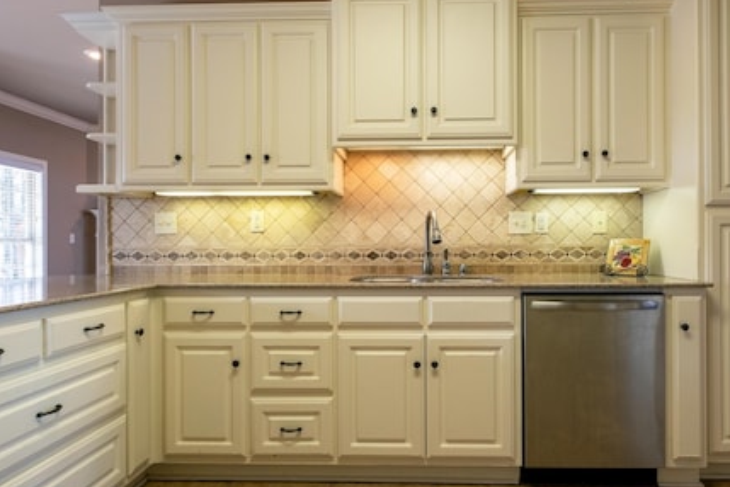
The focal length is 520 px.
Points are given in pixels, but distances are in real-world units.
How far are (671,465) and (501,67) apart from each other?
6.17ft

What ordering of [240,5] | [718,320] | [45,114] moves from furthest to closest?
1. [45,114]
2. [240,5]
3. [718,320]

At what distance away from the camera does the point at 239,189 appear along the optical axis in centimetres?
266

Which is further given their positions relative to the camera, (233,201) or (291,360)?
(233,201)

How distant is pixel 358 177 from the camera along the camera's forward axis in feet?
9.34

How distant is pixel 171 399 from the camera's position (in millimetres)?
2321

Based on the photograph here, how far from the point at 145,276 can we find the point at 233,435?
1.05 meters

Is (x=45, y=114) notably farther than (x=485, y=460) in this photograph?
Yes

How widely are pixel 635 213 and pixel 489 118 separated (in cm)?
99

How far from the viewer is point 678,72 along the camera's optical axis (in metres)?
2.28

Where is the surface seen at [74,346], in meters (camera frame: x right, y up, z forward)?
(-0.97, -0.35, 1.85)

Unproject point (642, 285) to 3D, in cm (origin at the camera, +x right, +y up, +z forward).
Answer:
(114, -17, 207)

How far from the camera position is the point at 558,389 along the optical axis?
2116 mm

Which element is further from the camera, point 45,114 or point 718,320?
point 45,114

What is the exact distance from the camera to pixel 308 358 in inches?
88.9

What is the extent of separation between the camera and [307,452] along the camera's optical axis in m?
2.25

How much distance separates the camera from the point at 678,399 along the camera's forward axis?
82.0 inches

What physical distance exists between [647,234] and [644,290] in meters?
0.66

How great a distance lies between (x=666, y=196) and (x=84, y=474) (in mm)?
2661

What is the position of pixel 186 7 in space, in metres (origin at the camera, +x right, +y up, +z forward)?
(-0.85, 1.13, 2.60)

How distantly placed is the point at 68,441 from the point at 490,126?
2.06 meters

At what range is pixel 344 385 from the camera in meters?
2.24

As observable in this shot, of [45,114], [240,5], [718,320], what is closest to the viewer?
[718,320]
